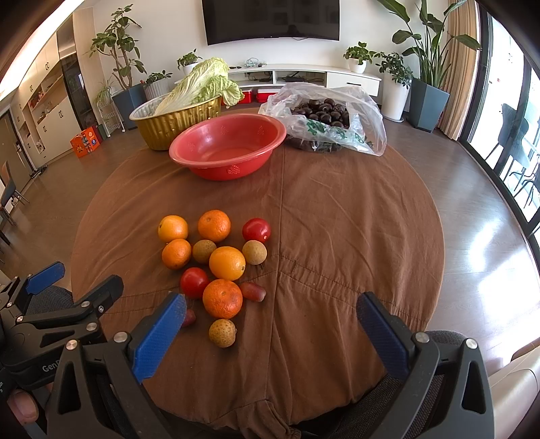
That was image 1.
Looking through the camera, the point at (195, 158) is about 13.6 in away.
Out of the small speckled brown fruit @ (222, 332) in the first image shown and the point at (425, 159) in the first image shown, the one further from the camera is the point at (425, 159) in the first image shown.
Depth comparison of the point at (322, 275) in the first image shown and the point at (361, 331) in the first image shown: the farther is the point at (322, 275) in the first image shown.
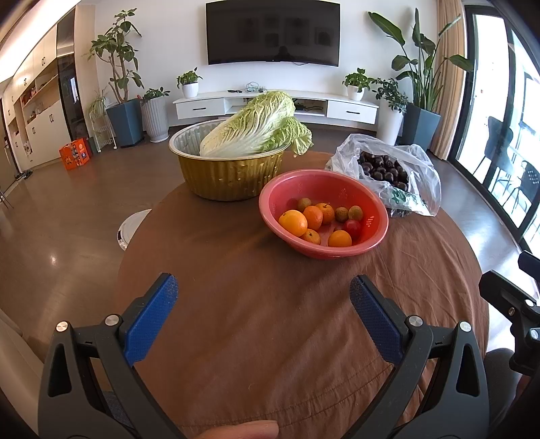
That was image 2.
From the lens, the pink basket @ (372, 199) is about 12.2 in away.
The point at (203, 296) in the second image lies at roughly 9.6 in from the camera.
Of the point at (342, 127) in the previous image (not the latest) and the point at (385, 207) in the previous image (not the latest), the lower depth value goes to the point at (385, 207) in the previous image (not the latest).
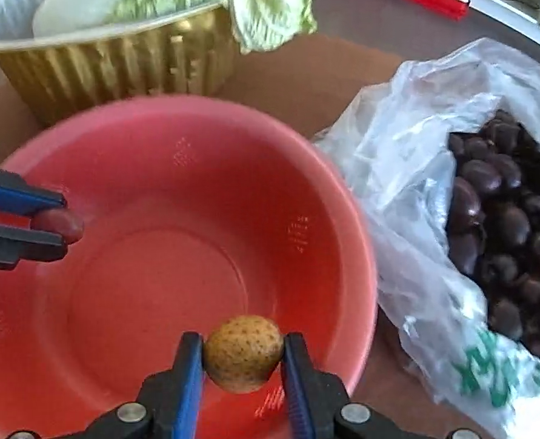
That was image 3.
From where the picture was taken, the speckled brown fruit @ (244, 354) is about 4.3 in away.
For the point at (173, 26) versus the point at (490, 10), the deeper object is the point at (490, 10).
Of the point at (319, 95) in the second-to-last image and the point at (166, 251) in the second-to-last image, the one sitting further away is the point at (319, 95) in the second-to-last image.
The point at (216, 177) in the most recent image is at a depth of 7.8 in.
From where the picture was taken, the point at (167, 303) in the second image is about 3.7 in away.
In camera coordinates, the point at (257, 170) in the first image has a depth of 13.0 in.
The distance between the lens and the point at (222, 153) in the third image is 7.5 in.
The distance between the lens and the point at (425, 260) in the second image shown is 10.7 in.
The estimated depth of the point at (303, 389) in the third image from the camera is 3.4 in.
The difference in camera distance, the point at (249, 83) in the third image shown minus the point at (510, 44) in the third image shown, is -45.6 in.
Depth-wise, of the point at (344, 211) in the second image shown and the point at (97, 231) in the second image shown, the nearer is the point at (344, 211) in the second image shown.
